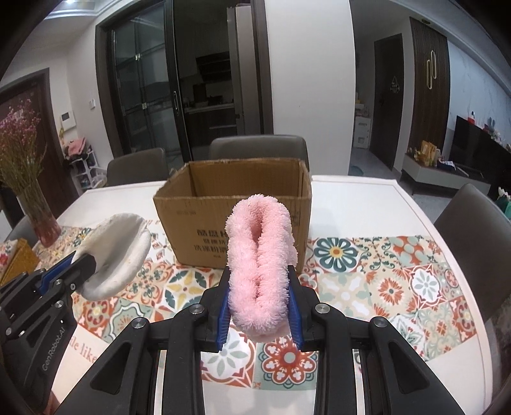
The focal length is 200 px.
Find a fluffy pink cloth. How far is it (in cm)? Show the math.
Pixel: (260, 243)
Edge pixels: (230, 269), (287, 267)
Size in pixels = sqrt((287 - 230)^2 + (269 - 267)^2) = 57 px
Real size: about 3.1 cm
Distance = focal length * real size / size in pixels = 200 * 3.1 / 57 = 10.9 cm
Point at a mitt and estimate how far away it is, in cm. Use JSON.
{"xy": [118, 252], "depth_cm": 14.5}
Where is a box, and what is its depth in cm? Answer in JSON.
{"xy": [205, 221], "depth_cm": 27.4}
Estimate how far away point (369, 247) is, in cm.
35.8
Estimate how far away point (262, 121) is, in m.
1.282
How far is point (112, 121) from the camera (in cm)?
131.9
